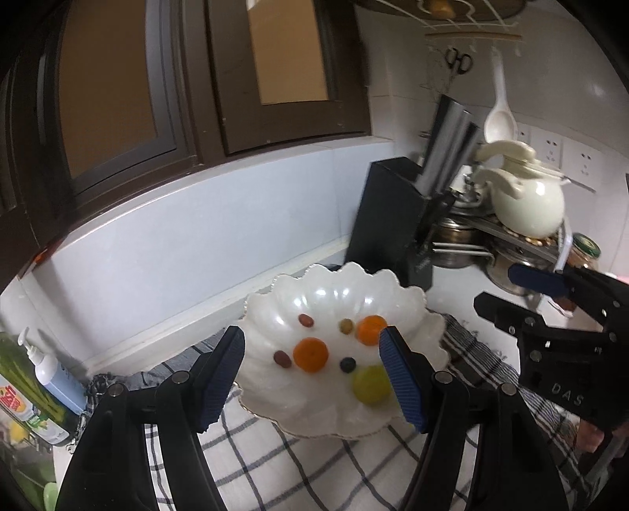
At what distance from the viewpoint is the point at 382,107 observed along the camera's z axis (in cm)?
45.3

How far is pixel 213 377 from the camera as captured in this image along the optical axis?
0.248 ft

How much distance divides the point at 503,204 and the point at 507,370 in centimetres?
26.6

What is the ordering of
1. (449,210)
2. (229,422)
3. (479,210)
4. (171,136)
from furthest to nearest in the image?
(479,210)
(171,136)
(449,210)
(229,422)

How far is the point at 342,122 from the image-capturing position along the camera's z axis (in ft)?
1.50

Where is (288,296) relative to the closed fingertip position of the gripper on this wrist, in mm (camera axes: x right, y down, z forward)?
(-37, 12, 254)

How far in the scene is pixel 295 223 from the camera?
0.42 metres

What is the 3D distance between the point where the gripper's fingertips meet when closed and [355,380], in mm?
158

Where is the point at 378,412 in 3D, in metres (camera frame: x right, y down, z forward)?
(0.073, 0.159, 0.225)

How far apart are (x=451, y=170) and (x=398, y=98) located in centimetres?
29.8

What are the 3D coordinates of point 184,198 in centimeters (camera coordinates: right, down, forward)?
(-17.7, -9.5, 29.3)

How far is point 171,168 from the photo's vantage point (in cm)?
35.7

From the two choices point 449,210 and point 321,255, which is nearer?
point 449,210

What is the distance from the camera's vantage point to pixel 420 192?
0.910ft

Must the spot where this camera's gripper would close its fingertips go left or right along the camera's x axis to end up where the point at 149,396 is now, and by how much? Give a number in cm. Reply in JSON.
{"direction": "left", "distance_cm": 5.9}

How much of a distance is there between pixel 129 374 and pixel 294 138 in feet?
1.74

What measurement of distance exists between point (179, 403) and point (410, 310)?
12.82 inches

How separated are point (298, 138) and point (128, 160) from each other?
1.086 ft

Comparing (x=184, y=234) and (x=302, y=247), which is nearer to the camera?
(x=184, y=234)

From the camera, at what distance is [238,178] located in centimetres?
32.8

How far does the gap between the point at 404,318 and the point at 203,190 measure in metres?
0.34

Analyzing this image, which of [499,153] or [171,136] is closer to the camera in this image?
[499,153]

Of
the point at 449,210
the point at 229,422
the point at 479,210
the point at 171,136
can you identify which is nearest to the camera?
the point at 229,422

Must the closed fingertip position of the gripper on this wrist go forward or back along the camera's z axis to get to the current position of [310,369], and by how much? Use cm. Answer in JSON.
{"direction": "forward", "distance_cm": 16.1}

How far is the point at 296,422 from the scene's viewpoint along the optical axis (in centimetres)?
21.6

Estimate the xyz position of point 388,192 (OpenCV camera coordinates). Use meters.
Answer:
(0.108, -0.105, 0.317)

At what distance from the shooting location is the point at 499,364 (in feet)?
0.83
